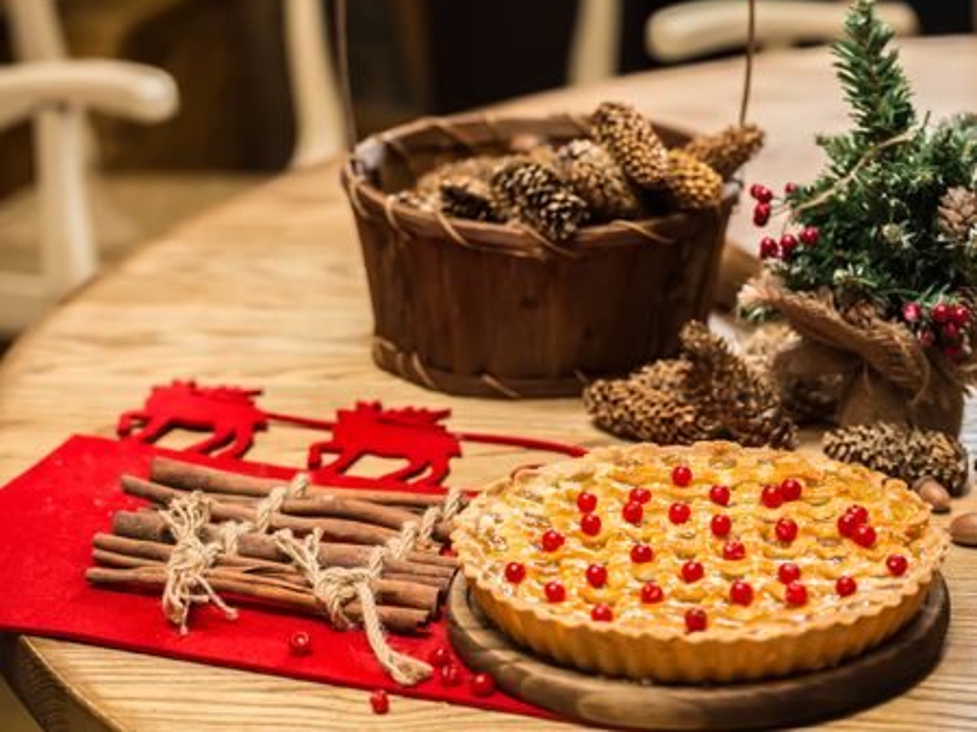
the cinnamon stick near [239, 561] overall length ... 0.20 m.
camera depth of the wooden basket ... 1.76 m.
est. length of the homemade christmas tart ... 0.26 m.
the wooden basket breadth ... 0.23 m.
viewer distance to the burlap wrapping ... 1.67 m.
